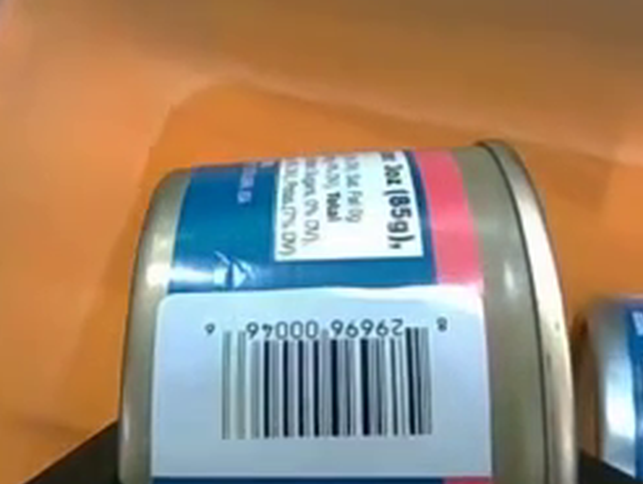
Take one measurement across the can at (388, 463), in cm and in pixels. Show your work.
True size ≈ 4.4 cm
Edge pixels: (121, 463), (573, 463)
Size in pixels = 573 - 121 = 452 px
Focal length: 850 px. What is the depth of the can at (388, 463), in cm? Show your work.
Depth = focal length × true size / size in pixels = 850 × 4.4 / 452 = 8.3 cm
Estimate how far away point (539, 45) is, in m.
0.198
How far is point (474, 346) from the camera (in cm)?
8.3
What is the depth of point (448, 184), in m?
0.095
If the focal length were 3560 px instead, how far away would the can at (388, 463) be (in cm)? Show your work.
Depth = focal length × true size / size in pixels = 3560 × 4.4 / 452 = 34.7 cm
